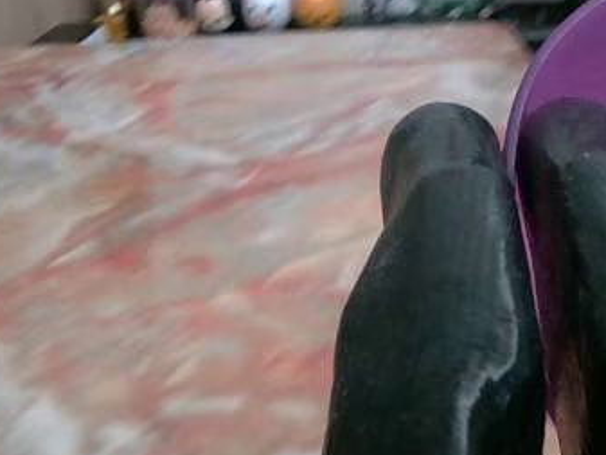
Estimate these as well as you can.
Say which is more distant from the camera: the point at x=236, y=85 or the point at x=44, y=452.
the point at x=236, y=85
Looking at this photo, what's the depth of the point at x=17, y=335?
about 0.421 meters
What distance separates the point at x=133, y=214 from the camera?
about 0.529 meters
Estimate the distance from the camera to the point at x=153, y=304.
about 0.431 meters
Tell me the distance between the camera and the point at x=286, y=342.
about 0.386 meters
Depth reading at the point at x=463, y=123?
about 0.092 meters
